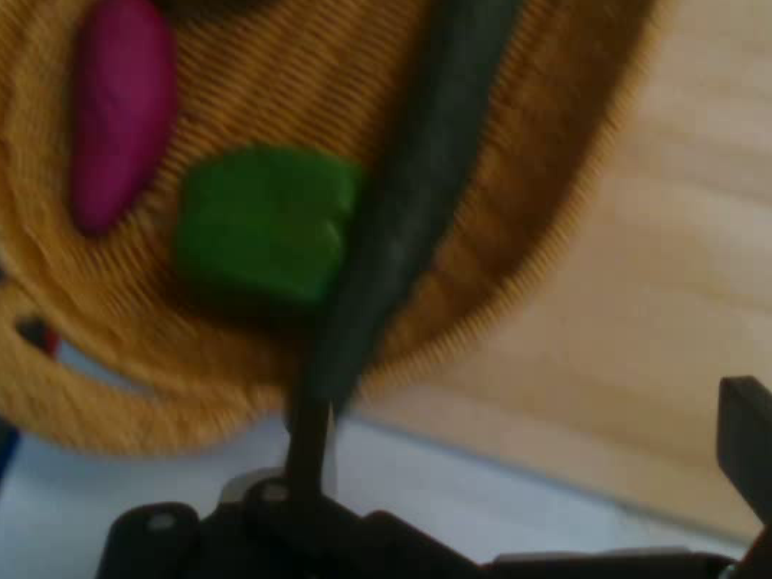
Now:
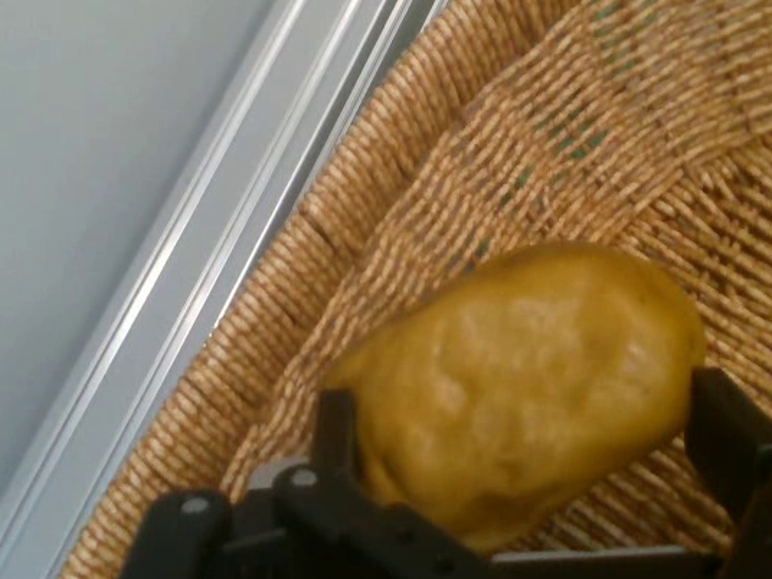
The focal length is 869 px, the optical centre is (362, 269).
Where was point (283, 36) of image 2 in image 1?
out of view
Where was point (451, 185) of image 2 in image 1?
out of view
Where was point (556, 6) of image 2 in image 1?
out of view
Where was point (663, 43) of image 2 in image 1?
out of view
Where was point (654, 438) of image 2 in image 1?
out of view
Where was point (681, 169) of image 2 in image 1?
out of view
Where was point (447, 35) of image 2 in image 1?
out of view
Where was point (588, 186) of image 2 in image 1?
out of view
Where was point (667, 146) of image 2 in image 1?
out of view
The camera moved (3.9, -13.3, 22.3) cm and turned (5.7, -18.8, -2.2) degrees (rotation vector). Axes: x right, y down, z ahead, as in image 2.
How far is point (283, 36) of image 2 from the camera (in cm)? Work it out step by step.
In image 1: out of view, so can't triangulate
Depth: about 45.1 cm
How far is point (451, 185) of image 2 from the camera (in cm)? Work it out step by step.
In image 1: out of view, so can't triangulate
Depth: about 22.6 cm
